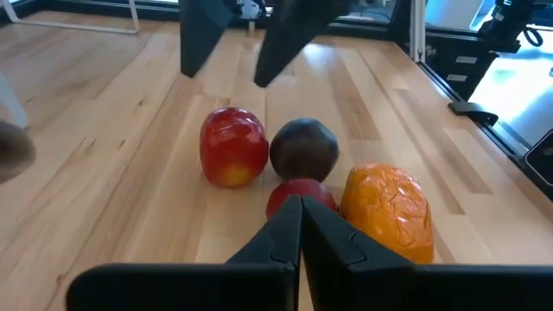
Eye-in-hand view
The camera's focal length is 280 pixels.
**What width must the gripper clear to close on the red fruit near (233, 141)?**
0.054 meters.

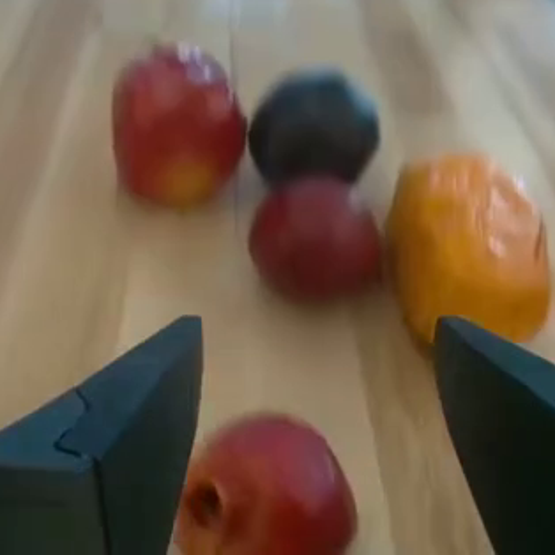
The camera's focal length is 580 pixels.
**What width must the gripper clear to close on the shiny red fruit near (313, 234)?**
0.047 meters.

